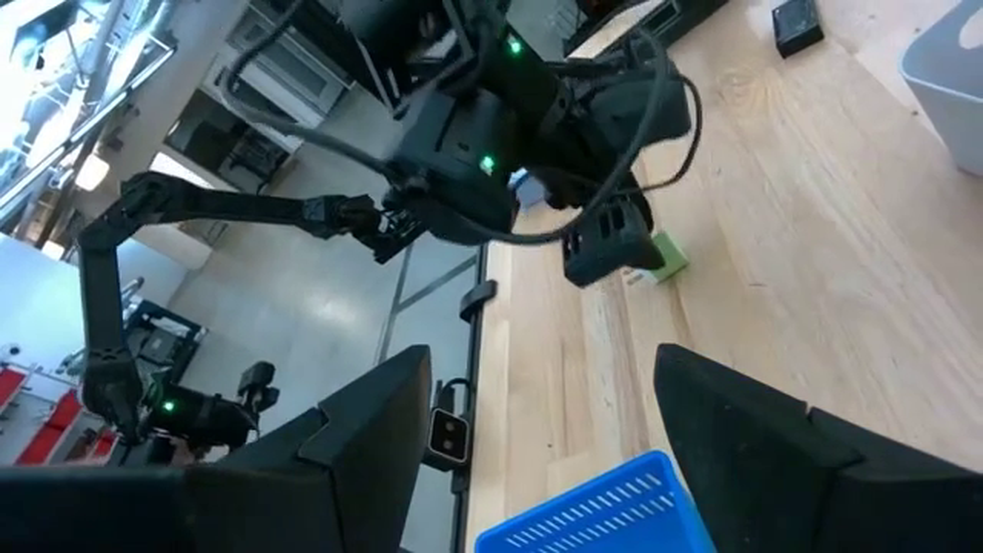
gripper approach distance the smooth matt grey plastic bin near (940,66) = 21cm
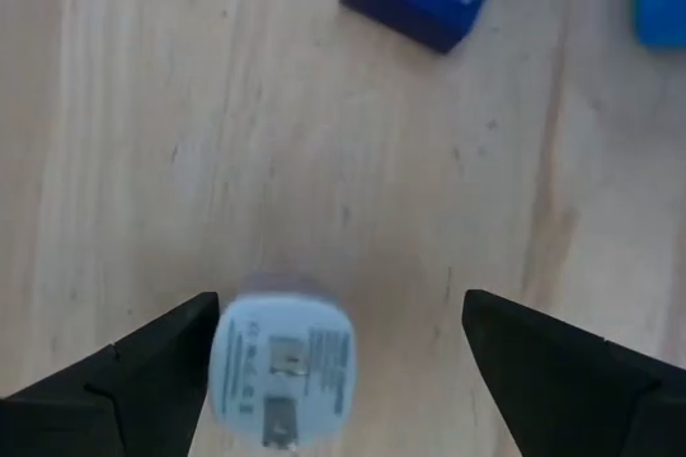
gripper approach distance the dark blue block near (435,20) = 2cm
